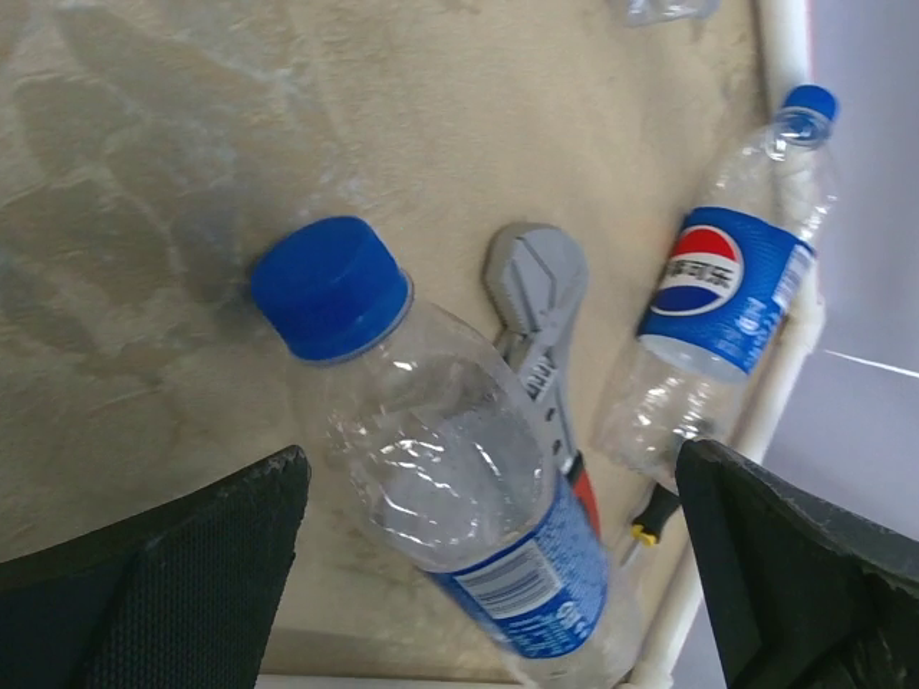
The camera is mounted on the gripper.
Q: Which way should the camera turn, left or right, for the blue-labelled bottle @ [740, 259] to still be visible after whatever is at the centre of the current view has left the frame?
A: Right
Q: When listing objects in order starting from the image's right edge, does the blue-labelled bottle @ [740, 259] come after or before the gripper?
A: Before
